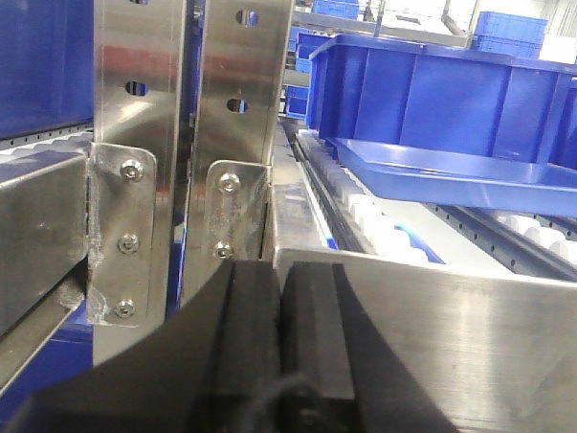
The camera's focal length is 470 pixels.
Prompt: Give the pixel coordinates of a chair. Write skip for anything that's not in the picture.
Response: skip

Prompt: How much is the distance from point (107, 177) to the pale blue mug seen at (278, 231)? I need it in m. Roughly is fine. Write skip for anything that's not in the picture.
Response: skip

